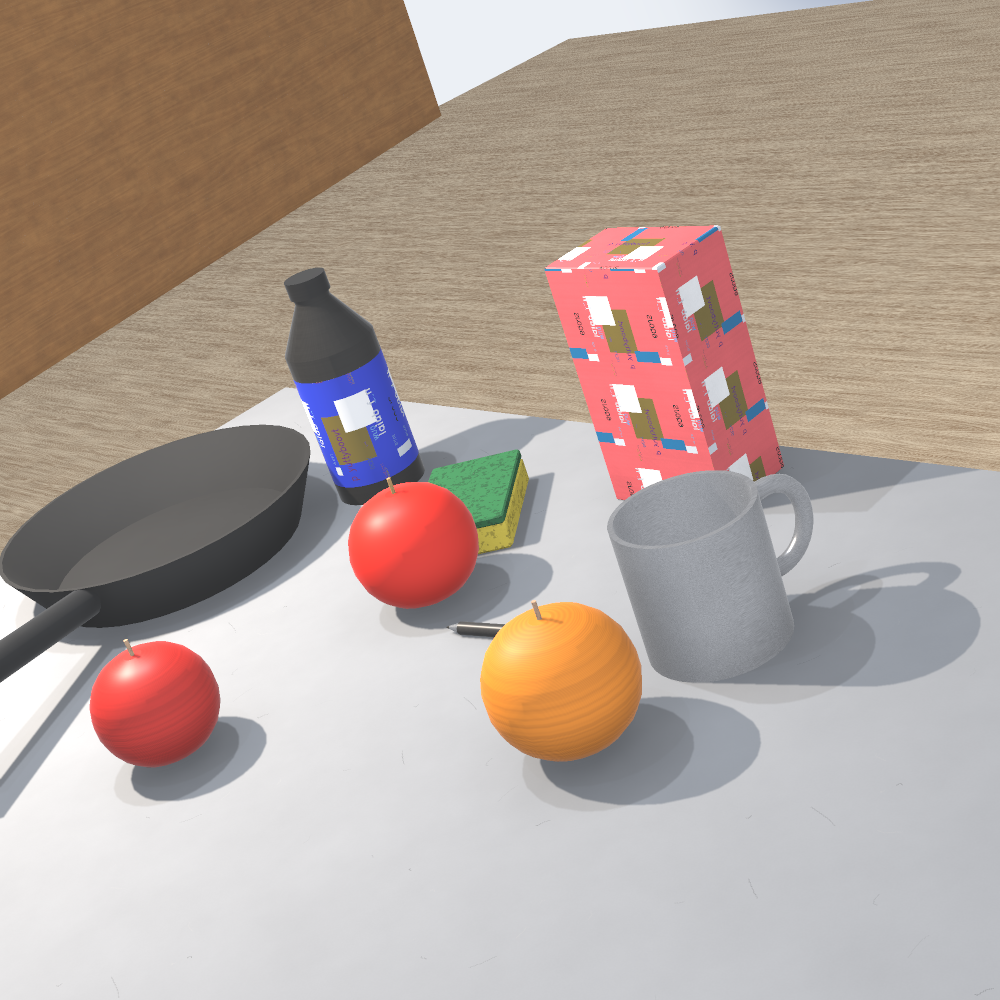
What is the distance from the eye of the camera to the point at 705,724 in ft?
2.72

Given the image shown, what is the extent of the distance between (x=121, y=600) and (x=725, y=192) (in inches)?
140.35

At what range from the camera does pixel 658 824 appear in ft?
2.53

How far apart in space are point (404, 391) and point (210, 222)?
195.9 centimetres

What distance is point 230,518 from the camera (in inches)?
49.37

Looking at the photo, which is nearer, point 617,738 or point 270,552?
point 617,738

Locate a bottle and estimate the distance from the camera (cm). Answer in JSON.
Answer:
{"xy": [347, 392], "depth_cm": 117.0}

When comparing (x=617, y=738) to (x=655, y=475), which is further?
(x=655, y=475)

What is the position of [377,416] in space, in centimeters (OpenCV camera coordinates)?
(-8.7, -5.9, 118.3)

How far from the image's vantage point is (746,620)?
0.85 metres

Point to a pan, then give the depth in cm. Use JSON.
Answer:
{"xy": [154, 530], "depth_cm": 128.0}

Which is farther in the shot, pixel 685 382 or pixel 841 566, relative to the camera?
pixel 685 382

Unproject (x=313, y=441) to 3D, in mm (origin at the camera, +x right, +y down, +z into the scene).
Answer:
(-152, -48, 1357)

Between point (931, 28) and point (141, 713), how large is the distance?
16.355 ft

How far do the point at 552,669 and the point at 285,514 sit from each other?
41.7cm

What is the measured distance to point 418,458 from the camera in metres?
1.22

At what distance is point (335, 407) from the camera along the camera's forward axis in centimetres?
117.4

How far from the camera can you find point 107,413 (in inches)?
174.24

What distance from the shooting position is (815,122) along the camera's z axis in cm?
480.1
